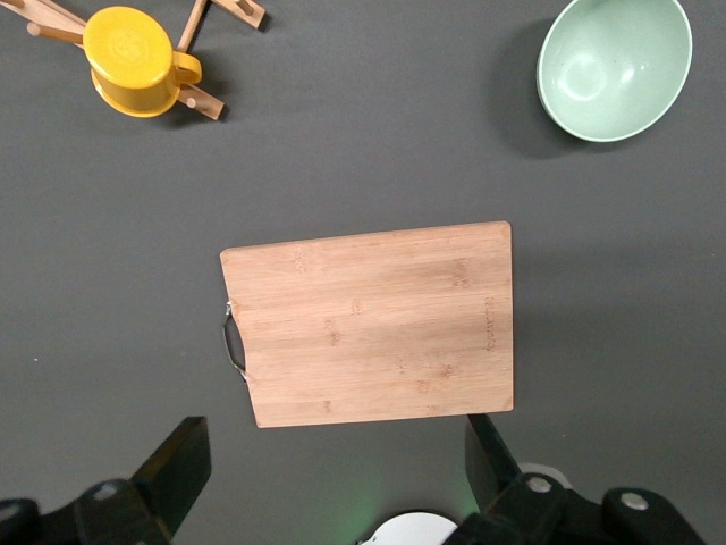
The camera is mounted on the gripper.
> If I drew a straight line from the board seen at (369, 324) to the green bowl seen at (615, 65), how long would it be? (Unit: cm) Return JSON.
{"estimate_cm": 37.3}
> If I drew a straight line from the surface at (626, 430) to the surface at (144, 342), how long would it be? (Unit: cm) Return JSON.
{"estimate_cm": 63.1}
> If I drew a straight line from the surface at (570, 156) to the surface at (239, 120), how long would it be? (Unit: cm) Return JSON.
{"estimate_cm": 35.8}
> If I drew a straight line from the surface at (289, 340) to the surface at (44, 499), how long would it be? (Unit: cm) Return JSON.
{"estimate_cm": 46.1}
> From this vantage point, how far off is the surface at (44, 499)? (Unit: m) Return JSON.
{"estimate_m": 0.636}
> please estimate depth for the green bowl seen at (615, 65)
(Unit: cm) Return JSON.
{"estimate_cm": 43.5}
